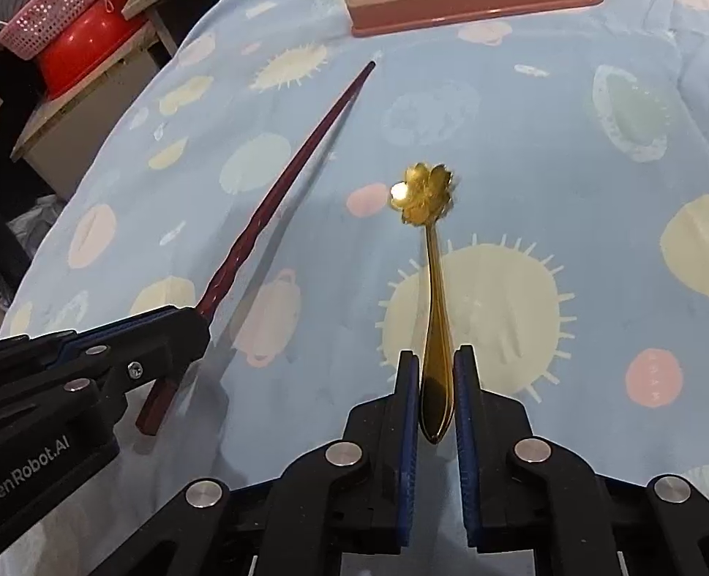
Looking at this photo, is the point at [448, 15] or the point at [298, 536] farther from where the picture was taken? the point at [448, 15]
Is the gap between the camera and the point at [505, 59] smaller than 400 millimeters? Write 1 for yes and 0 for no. 1
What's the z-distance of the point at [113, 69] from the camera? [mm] about 634 millimeters
